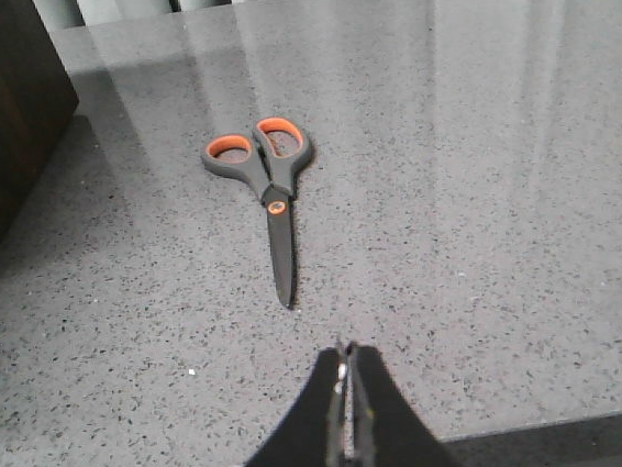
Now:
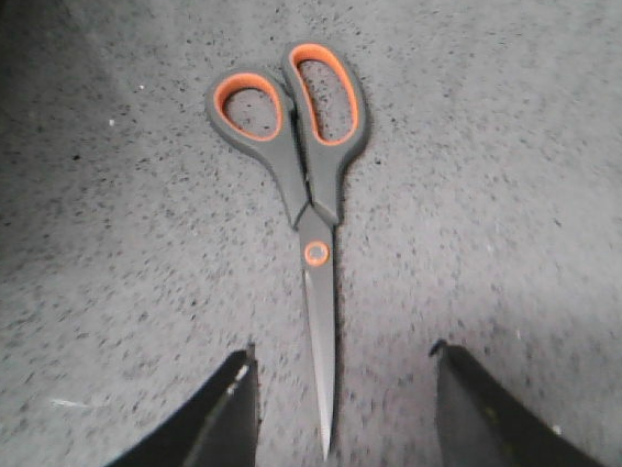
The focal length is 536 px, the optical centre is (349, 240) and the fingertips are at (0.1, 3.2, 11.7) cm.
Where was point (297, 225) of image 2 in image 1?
[263, 199]
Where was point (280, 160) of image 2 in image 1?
[250, 169]
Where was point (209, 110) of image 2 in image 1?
[202, 157]
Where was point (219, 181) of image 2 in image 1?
[210, 193]
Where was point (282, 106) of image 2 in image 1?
[252, 145]
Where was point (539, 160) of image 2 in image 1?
[432, 151]
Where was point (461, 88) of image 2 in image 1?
[375, 128]
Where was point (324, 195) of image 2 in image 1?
[281, 180]
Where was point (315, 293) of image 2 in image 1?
[277, 227]
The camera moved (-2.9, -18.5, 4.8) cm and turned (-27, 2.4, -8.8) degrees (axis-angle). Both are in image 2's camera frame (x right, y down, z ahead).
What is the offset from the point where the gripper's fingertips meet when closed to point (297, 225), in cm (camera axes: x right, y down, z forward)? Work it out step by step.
Same point in image 1: (263, 199)
Lens distortion: small
With the camera's turn undone = (263, 199) rotated by (27, -2.4, 8.8) degrees = (253, -106)
Shift in y = -106 - 225 = -331 px
Pixels from centre = -106 - 240 = -346 px
Depth = (focal length * move down - pixels from centre * move ahead) / shift = (536 * (-18.5) - (-346) * 4.8) / (-331) = (-9916 - (-1660.8)) / (-331) = -8255.2 / (-331) = 24.9 cm
Right of the camera = (x - centre x) * depth / focal length = (297 - 349) * 24.9 / 536 = -2.4 cm
Down from the camera = (y - centre y) * depth / focal length = (225 - 240) * 24.9 / 536 = -0.7 cm
From the fingertips = (right, down, depth) - fingertips = (-2.4, -0.7, 24.9) - (0.1, 3.2, 11.7) = (-2.5, -3.9, 13.2) cm
Between the fingers? no
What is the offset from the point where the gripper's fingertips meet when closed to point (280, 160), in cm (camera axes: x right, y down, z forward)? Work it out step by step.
Same point in image 1: (250, 169)
Lens distortion: small
With the camera's turn undone = (250, 169) rotated by (27, -2.4, 8.8) degrees = (240, -152)
Shift in y = -152 - 160 = -312 px
Pixels from centre = -152 - 240 = -392 px
Depth = (focal length * move down - pixels from centre * move ahead) / shift = (536 * (-18.5) - (-392) * 4.8) / (-312) = (-9916 - (-1881.6)) / (-312) = -8034.4 / (-312) = 25.8 cm
Right of the camera = (x - centre x) * depth / focal length = (280 - 349) * 25.8 / 536 = -3.3 cm
Down from the camera = (y - centre y) * depth / focal length = (160 - 240) * 25.8 / 536 = -3.9 cm
From the fingertips = (right, down, depth) - fingertips = (-3.3, -3.9, 25.8) - (0.1, 3.2, 11.7) = (-3.4, -7.1, 14.1) cm
Between the fingers? no
